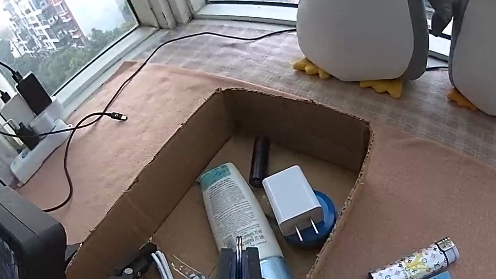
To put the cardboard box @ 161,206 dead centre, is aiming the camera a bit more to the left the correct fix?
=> yes
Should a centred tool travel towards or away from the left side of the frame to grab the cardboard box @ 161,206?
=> towards
